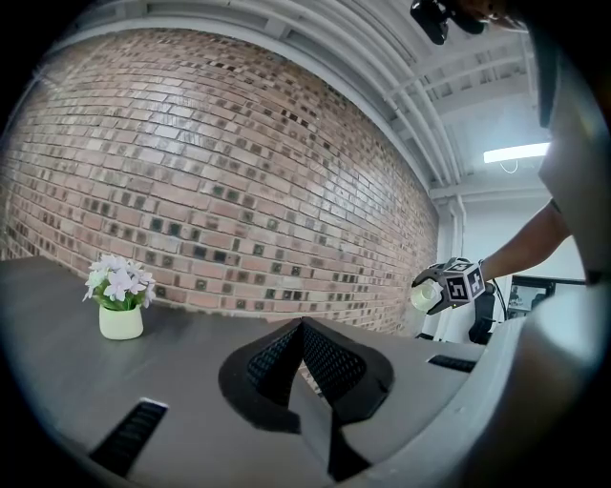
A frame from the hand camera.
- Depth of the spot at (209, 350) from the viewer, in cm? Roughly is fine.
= 29
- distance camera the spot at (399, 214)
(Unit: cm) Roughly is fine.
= 118
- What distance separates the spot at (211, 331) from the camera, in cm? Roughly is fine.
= 37
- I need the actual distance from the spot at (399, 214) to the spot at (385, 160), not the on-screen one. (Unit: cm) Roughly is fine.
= 51
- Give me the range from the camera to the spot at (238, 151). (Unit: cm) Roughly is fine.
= 51
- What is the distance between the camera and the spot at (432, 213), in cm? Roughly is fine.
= 191
